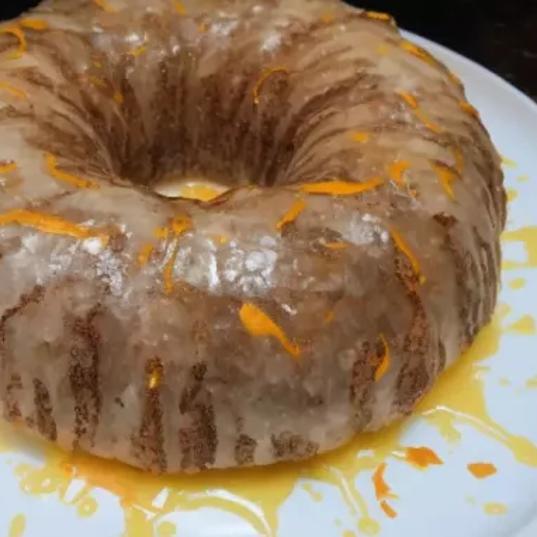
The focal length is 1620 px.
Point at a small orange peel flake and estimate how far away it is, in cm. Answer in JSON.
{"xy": [342, 187], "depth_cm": 60.6}
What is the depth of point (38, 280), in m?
0.581
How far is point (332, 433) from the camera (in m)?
0.592
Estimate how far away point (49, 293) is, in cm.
58.0
